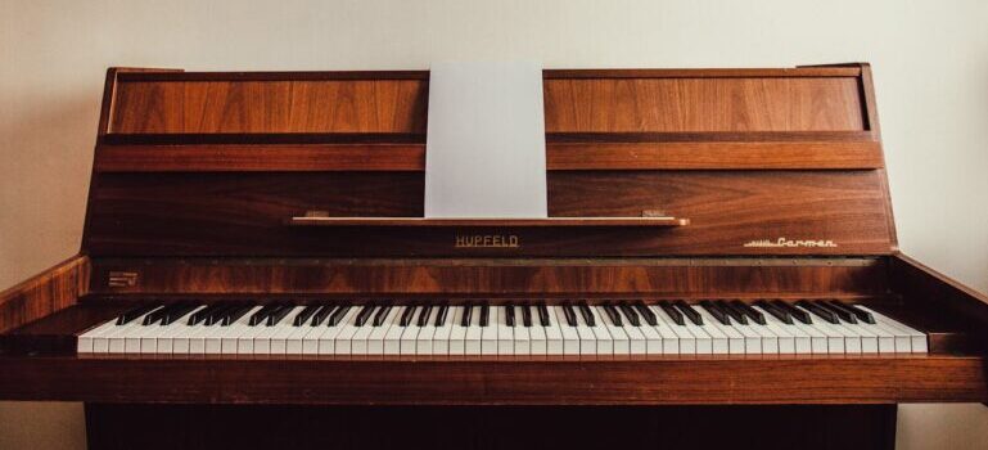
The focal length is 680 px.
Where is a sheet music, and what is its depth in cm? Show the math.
Pixel: (486, 142)
Edge pixels: (486, 62), (486, 216)
Apparent span = 216 - 62 = 154 px
True span ≈ 26.7 cm
Distance from the camera = focal length * true span / apparent span = 680 * 26.7 / 154 = 117.9 cm
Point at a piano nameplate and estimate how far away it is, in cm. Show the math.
Pixel: (487, 241)
Edge pixels: (456, 241), (520, 241)
Apparent span = 520 - 456 = 64 px
True span ≈ 11.0 cm
Distance from the camera = focal length * true span / apparent span = 680 * 11.0 / 64 = 116.9 cm
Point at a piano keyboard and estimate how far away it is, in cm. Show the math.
Pixel: (502, 332)
Edge pixels: (79, 338), (920, 332)
Apparent span = sqrt((920 - 79)^2 + (338 - 332)^2) = 841 px
True span ≈ 121.9 cm
Distance from the camera = focal length * true span / apparent span = 680 * 121.9 / 841 = 98.6 cm
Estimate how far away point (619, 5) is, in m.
1.515
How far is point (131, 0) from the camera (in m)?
1.520
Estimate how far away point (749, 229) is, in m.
1.157
